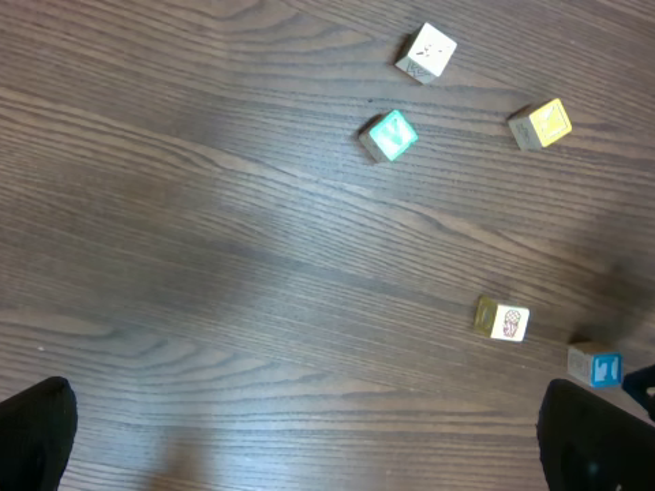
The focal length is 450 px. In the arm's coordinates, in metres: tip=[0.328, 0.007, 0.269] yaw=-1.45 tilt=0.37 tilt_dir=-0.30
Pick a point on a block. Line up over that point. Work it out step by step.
Block: pixel (425, 59)
Going straight down, the gripper lands at: (247, 247)
Gap right in the picture ≈ 0.135 m
Gap up in the picture ≈ 0.148 m
Picture right, in the arm's axes = (cos(yaw), sin(yaw)) = (cos(-1.45), sin(-1.45)) = (0.121, -0.993)
Picture up, in the arm's axes = (-sin(yaw), cos(yaw)) = (0.993, 0.121)
Move = gap right × picture right + gap up × picture up = 0.135 × (0.121, -0.993) + 0.148 × (0.993, 0.121) = (0.163, -0.116) m
New position = tip + move = (0.328, 0.007) + (0.163, -0.116) = (0.491, -0.109) m
Length of the move = √(0.163² + (-0.116)²) = 0.200 m
Lined up before the move (within 0.02 m)? 0.200 ≥ 0.02, so no
